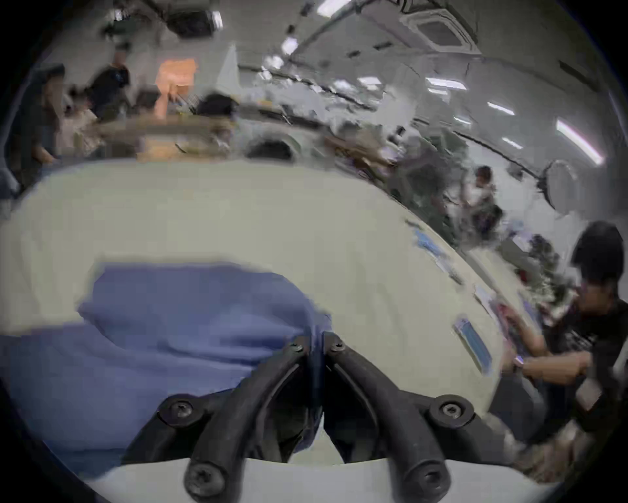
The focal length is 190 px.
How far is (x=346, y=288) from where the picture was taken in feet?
0.858

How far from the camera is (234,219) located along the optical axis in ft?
0.851

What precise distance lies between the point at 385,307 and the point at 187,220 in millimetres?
315

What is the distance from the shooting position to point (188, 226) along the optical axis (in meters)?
0.211

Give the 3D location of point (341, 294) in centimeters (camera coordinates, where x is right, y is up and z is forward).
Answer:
(3.7, -5.8, 24.8)

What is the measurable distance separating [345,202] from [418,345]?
17.01 inches

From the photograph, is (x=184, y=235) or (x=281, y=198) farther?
(x=281, y=198)

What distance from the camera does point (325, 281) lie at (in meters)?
0.254

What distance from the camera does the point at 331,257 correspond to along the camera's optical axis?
279 mm

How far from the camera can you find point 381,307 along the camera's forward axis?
25.8 centimetres

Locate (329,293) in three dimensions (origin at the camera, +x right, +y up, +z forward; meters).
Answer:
(0.021, -0.054, 0.243)

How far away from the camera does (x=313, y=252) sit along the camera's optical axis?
0.873 ft

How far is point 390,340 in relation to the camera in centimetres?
22.1

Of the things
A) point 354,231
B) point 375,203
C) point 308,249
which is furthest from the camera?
point 375,203

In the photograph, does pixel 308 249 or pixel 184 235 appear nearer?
pixel 184 235

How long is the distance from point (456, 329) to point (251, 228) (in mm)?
413

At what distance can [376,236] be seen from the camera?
0.427 metres

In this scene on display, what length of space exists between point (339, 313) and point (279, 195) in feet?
1.035

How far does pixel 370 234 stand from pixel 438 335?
260 millimetres

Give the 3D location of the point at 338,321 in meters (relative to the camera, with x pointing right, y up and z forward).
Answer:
(0.029, -0.085, 0.217)

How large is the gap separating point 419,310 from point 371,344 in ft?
0.448

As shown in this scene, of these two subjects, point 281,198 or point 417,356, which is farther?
point 281,198

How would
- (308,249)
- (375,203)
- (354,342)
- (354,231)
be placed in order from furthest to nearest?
(375,203)
(354,231)
(308,249)
(354,342)
